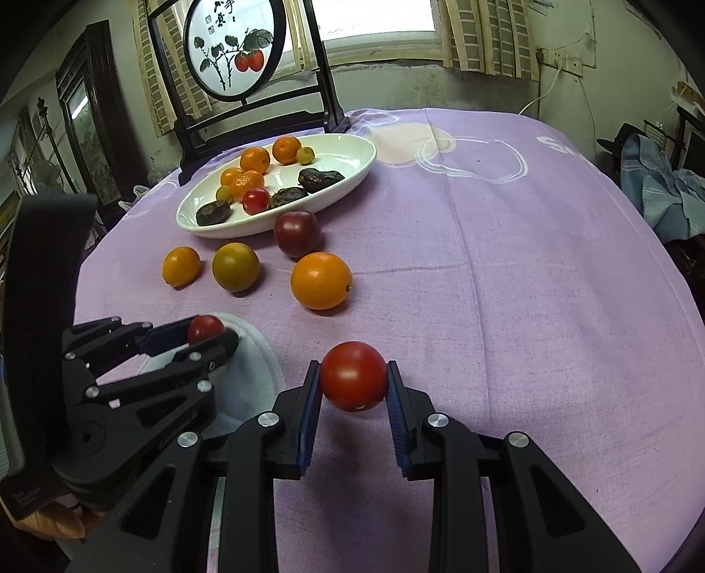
Of the two objects, the dark red tomato at (353, 370) and the orange fruit at (321, 279), the one with the shorter real length is the dark red tomato.
The orange fruit at (321, 279) reaches the dark red tomato at (353, 370) after moving, by the camera's directions, 1.9 centimeters to the right, 3.9 centimeters down and 5.8 centimeters back.
the depth move for the white plate at (348, 154) to reach the dark red tomato at (353, 370), relative to the camera, is closer
The direction the purple cloth at (520, 293) must move sideways to be horizontally centred in the image is left.
With the white plate at (348, 154) as reference, camera depth of the purple cloth at (520, 293): closer.
The white plate at (348, 154), when compared with the purple cloth at (520, 293) in the photo, sits on the left.
Looking at the image, the white plate at (348, 154) is positioned relative to the dark red tomato at (353, 370) in this vertical direction: up.
